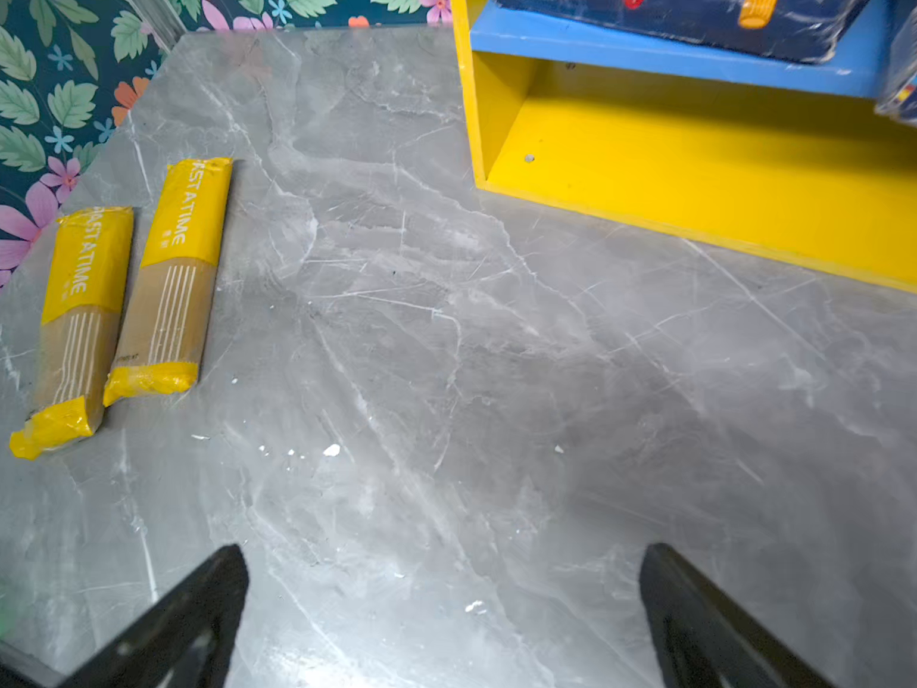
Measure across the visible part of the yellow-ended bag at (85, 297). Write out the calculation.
Actual size ≈ 25.7 cm
Edges: (52, 448), (106, 208)
Size in the image = sqrt((106 - 52)^2 + (448 - 208)^2) = 246 px
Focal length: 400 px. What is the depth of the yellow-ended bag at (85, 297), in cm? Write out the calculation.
Distance = focal length * actual size / size in the image = 400 * 25.7 / 246 = 41.8 cm
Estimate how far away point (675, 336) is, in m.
0.310
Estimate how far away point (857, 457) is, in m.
0.258
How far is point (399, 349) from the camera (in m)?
0.348
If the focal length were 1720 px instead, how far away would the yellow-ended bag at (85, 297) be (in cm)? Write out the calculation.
Distance = focal length * actual size / size in the image = 1720 * 25.7 / 246 = 179.7 cm
